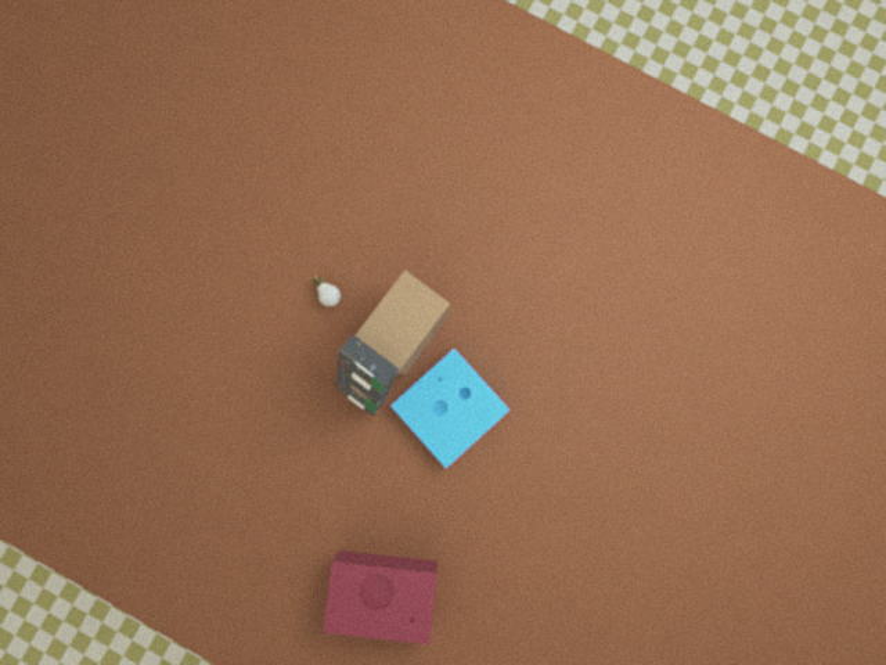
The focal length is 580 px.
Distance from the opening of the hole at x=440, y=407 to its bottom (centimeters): 0.7
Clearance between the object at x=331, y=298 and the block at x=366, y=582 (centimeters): 27.9
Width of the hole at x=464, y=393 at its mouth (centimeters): 1.4
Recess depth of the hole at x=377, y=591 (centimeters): 0.5
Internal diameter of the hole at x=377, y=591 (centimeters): 3.6
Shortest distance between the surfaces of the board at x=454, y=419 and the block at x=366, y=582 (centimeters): 10.7
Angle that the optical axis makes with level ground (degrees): 85
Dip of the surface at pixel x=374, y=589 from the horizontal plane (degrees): 0
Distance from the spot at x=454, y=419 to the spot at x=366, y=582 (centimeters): 19.8
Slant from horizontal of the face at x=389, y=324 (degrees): 0
